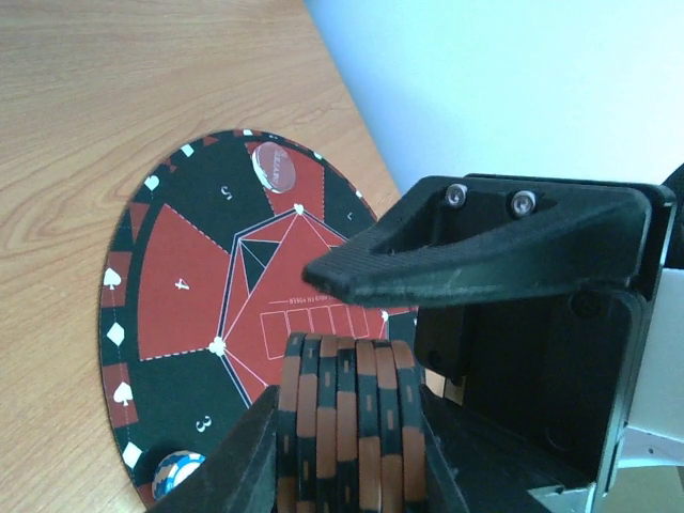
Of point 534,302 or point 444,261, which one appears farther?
point 534,302

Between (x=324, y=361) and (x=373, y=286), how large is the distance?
1.6 centimetres

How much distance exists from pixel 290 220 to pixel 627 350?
41.4cm

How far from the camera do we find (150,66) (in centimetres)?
39.4

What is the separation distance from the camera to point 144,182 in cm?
35.4

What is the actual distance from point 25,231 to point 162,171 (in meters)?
0.125

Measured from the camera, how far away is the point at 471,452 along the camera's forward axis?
2.44 inches

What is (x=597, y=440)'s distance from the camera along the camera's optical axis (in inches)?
4.42

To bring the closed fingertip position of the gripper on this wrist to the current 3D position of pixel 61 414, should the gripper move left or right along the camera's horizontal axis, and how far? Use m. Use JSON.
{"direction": "left", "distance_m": 0.177}

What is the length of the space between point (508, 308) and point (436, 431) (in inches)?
3.10

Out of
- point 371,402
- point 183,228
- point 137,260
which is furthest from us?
point 183,228

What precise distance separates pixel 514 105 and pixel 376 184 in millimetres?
258

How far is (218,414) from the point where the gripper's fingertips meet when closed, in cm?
28.8

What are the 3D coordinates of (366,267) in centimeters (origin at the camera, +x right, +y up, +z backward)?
(0.5, -0.2, -8.2)

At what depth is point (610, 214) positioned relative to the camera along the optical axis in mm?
94

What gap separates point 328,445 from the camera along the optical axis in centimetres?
6.5

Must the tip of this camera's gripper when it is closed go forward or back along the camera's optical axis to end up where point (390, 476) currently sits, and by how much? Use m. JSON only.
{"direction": "back", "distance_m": 0.036}

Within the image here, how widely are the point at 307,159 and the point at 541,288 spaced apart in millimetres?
490

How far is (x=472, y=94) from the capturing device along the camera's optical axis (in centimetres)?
69.6

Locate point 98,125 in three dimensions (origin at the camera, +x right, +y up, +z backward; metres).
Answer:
(-0.195, 0.107, -0.337)

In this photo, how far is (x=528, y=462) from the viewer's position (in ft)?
0.379

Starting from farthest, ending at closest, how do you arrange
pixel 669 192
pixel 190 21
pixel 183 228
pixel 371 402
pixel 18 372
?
pixel 190 21
pixel 183 228
pixel 18 372
pixel 669 192
pixel 371 402

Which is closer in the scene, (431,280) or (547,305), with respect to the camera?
(431,280)

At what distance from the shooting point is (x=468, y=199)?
4.95 inches

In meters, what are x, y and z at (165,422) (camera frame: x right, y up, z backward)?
(-0.129, -0.123, -0.310)

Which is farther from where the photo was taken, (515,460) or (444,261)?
(515,460)

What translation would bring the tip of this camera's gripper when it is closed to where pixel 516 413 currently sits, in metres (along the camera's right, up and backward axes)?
(0.055, -0.014, -0.036)
